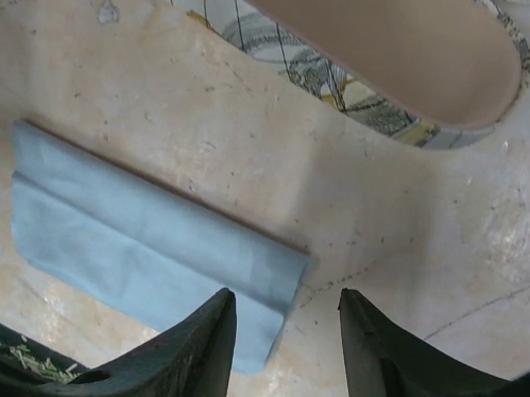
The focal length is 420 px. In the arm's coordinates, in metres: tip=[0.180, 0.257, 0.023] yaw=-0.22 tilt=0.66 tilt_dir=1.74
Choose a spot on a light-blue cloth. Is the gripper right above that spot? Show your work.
Light-blue cloth: pixel (141, 247)
Spot straight below the gripper: (300, 283)
Offset right in the image ≈ -0.071 m
Offset up in the image ≈ 0.009 m
Image right, in the arm's axes = (cos(yaw), sin(yaw)) = (cos(-0.22), sin(-0.22)) = (0.976, -0.218)
Image up, in the arm's axes = (-sin(yaw), cos(yaw)) = (0.218, 0.976)
Move = offset right × image right + offset up × image up = -0.071 × (0.976, -0.218) + 0.009 × (0.218, 0.976) = (-0.067, 0.024) m
New position = tip + move = (0.180, 0.257) + (-0.067, 0.024) = (0.113, 0.281) m
Distance to move = √((-0.067)² + 0.024²) = 0.071 m
Lined up (within 0.02 m)? 0.071 ≥ 0.02, so no
